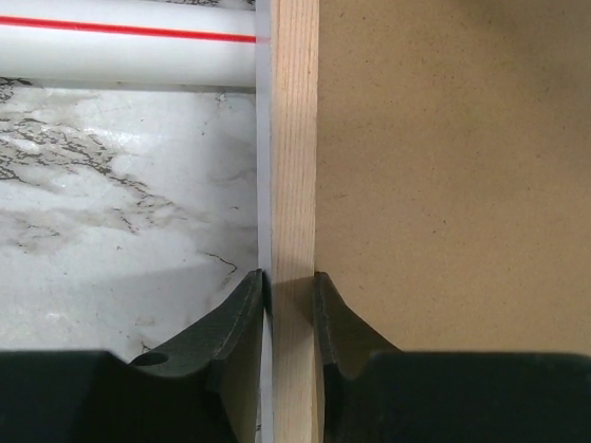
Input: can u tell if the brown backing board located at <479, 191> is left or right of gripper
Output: Right
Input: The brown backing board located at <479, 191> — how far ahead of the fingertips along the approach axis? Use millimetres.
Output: About 40 millimetres
